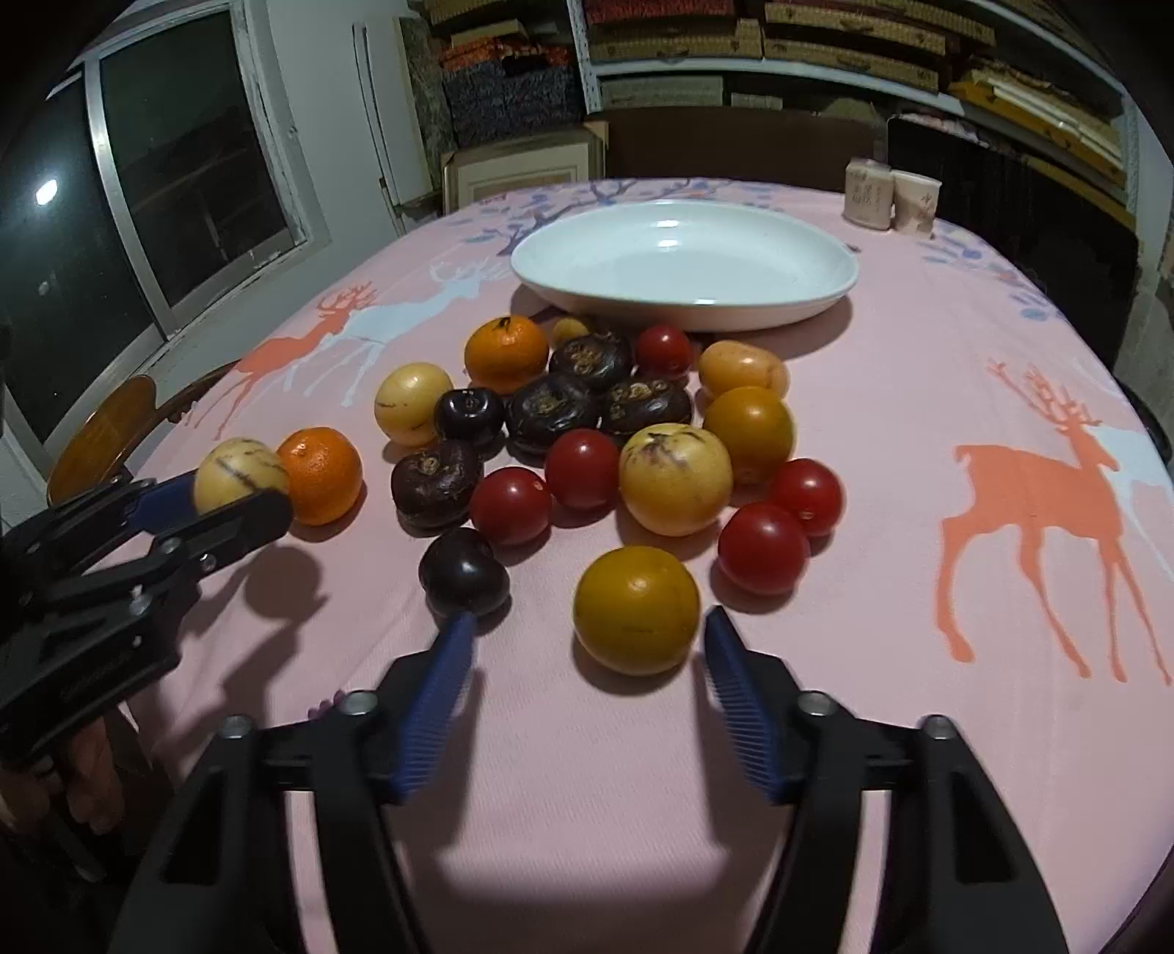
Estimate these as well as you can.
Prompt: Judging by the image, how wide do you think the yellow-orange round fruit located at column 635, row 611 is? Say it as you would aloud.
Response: four centimetres

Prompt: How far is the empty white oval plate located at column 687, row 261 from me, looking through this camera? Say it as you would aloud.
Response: thirty-three centimetres

